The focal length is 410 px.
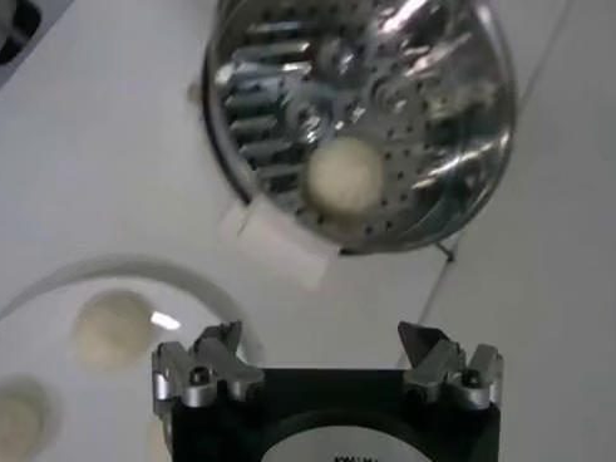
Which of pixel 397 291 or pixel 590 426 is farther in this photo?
pixel 590 426

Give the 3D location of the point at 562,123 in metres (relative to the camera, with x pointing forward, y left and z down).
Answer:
(0.688, -0.425, -0.179)

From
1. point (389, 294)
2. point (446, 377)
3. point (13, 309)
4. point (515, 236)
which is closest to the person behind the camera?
point (446, 377)

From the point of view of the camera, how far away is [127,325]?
46.4 centimetres

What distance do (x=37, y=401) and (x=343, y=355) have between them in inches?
14.20

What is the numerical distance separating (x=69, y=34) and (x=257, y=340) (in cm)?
41.9

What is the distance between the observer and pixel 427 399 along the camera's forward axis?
151 millimetres

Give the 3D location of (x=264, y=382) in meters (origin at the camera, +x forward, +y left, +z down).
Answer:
(0.156, 0.017, 0.058)

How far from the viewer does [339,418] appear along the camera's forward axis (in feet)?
0.450

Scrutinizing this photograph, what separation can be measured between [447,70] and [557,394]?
55.1cm

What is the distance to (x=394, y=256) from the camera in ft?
1.915

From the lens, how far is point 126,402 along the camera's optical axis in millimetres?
464

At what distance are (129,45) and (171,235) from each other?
0.752 feet

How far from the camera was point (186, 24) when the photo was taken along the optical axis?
50.2 cm

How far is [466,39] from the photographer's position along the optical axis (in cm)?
44.9

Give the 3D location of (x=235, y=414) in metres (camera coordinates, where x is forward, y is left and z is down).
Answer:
(0.143, 0.026, 0.064)

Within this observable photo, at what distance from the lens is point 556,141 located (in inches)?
26.84

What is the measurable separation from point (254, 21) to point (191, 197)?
213 millimetres

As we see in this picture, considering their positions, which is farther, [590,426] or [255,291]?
[590,426]

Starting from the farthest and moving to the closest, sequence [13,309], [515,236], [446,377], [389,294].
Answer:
[515,236] > [389,294] > [13,309] > [446,377]

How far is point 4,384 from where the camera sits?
42.3 centimetres

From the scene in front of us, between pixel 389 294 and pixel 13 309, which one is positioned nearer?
pixel 13 309

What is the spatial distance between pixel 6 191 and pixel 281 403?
0.440 meters
